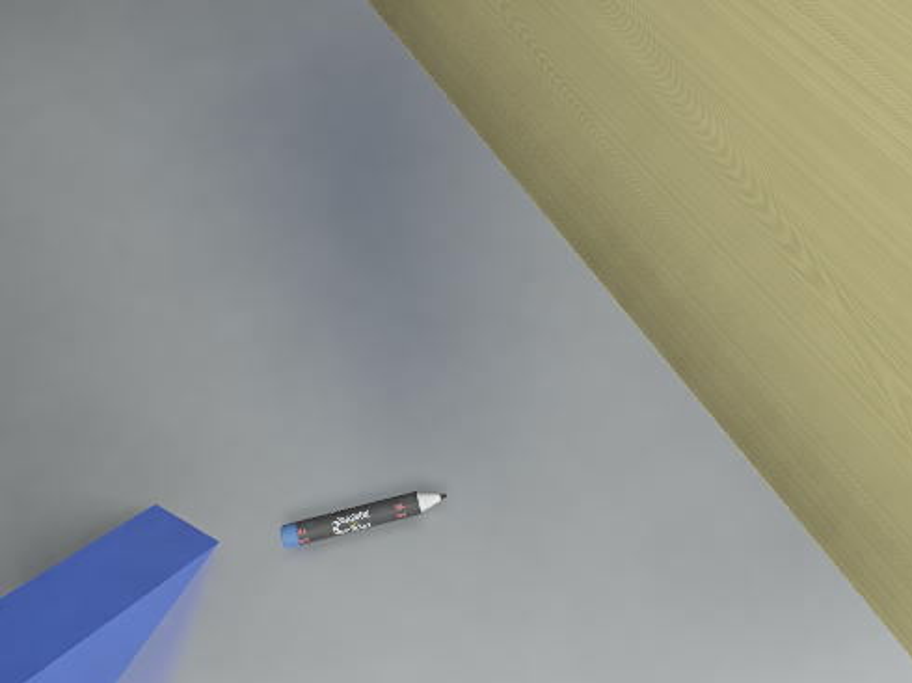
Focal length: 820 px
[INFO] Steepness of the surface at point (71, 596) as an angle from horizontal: 36°
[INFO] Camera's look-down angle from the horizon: 57°
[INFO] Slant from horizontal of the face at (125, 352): 0°
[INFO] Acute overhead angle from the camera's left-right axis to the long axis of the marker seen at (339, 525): 13°
